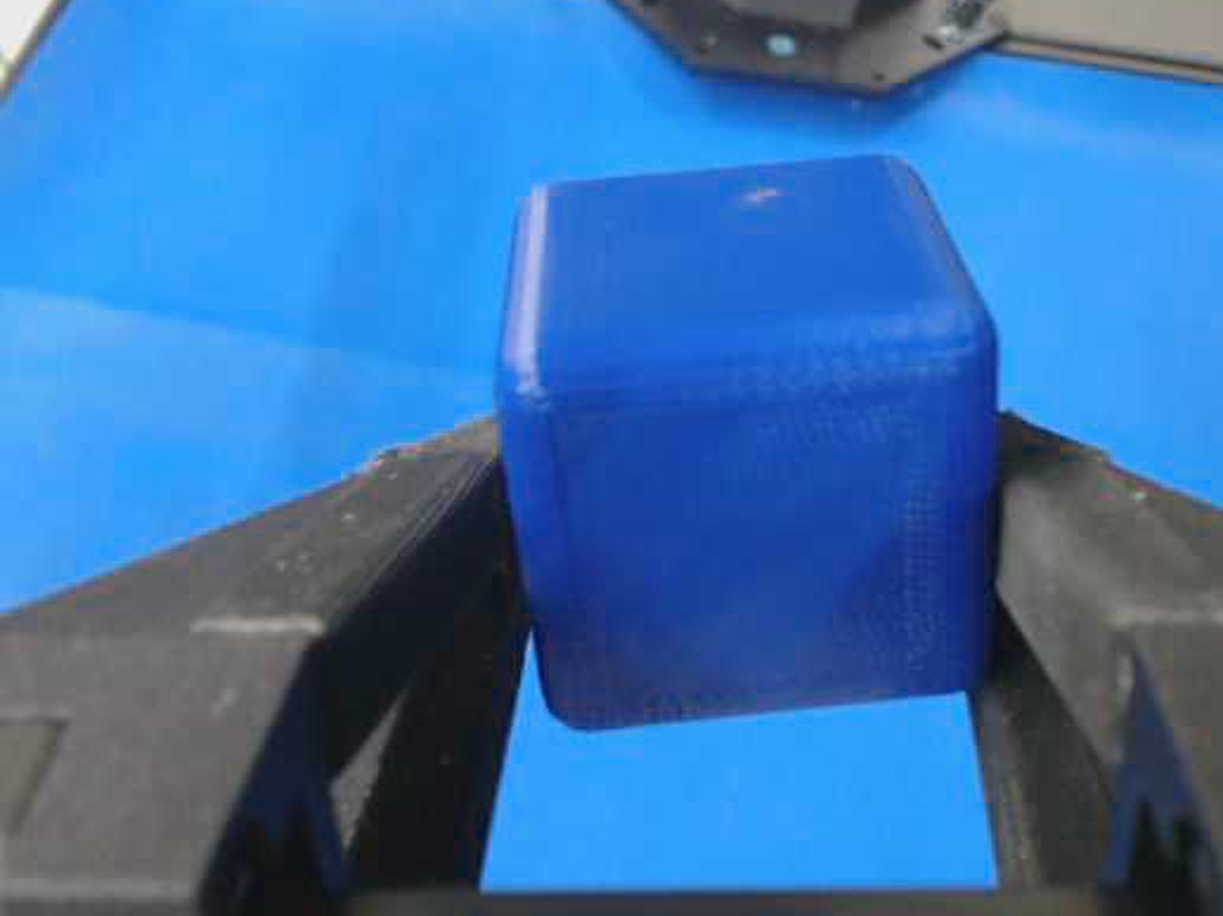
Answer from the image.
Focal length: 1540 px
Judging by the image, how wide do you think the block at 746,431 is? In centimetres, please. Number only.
4
